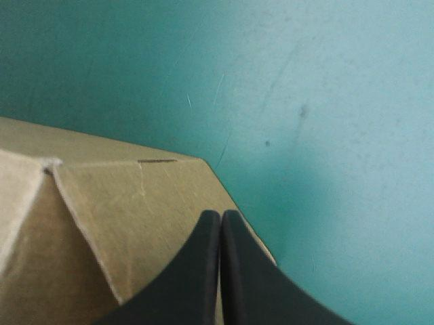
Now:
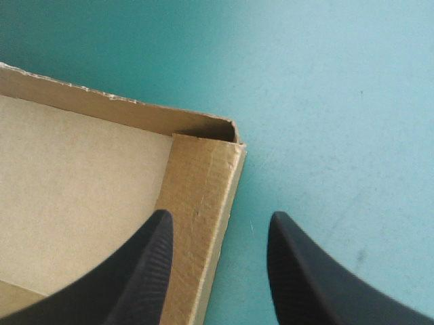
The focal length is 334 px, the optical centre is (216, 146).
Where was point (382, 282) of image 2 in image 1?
[327, 135]
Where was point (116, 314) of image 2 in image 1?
on the gripper
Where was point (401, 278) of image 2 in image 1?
[348, 127]
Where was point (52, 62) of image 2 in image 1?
out of view
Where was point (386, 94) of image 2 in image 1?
out of view
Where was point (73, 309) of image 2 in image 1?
on the gripper
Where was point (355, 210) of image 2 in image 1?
[293, 64]
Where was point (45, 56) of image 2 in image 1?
out of view
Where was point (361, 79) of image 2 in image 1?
out of view
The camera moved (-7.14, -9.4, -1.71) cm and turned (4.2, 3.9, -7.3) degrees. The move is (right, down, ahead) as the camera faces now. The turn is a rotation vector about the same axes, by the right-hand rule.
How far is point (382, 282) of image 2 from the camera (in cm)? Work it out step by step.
Match in image 1: (327, 135)
Lens distortion: small
Corrected for the turn = (327, 135) rotated by (-4.2, -3.9, 7.3) degrees = (301, 172)
Disparity in y = 172 − 282 = -110 px
Pixels from centre = 172 − 146 = 26 px
Depth = (focal length × move down − pixels from centre × move ahead) ÷ disparity = (334 × (-9.4) − 26 × (-1.71)) ÷ (-110) = (-3139.6 − (-44.46)) ÷ (-110) = -3095.14 ÷ (-110) = 28.1 cm
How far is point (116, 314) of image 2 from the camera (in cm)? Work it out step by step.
Match in image 1: it moves with the camera, so can't triangulate
Depth ≈ 6.1 cm
